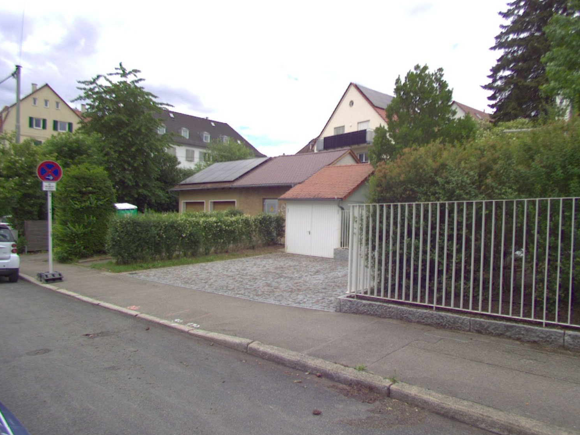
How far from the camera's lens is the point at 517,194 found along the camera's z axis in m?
4.63

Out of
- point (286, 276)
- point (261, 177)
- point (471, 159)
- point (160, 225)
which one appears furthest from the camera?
point (261, 177)

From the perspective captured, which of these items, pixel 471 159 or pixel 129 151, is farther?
pixel 129 151

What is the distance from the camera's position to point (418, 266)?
5.66 meters

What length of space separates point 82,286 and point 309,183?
410 inches

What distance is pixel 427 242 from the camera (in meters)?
5.53

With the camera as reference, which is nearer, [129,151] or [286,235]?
[286,235]

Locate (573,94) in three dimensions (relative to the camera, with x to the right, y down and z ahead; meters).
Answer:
(3.33, -1.40, 4.43)

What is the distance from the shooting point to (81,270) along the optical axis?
12.4 metres

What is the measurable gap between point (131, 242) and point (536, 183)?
39.1ft

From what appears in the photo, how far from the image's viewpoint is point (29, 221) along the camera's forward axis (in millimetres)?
19119

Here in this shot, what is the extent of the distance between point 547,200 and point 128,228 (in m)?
12.0

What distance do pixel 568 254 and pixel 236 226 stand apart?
13.1 m

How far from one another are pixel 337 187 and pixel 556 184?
11.4 m

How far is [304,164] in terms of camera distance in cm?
2067

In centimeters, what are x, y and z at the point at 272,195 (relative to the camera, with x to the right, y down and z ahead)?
(-92, -112, 2015)

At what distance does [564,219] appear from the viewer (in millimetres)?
4526

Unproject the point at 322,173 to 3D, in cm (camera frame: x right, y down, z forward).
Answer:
(153, -201, 1825)

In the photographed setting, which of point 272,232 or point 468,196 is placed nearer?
point 468,196

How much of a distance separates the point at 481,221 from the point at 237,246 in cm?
1284

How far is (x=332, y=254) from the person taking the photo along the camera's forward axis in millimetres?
15514

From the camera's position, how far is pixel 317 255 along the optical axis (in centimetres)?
1608

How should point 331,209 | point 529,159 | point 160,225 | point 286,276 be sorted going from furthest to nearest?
point 331,209 → point 160,225 → point 286,276 → point 529,159
